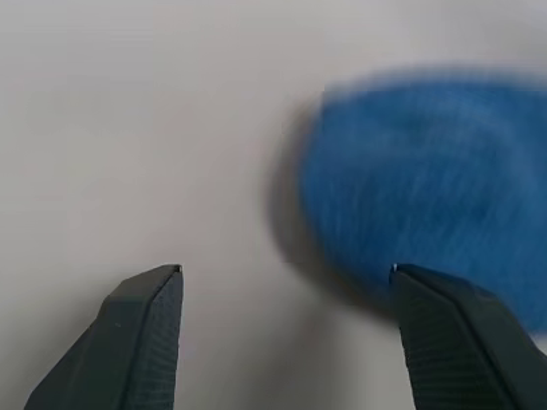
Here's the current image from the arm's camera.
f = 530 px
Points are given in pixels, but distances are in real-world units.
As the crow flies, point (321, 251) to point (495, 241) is 0.04 meters.
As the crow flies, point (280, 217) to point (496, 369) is 0.06 meters.
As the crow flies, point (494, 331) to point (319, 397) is 0.04 meters.
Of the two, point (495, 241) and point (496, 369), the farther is point (495, 241).
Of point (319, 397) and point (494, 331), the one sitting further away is point (319, 397).
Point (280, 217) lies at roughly 0.12 meters from the camera.
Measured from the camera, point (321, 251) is 0.12 meters away.
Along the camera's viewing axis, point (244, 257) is 0.11 meters out.
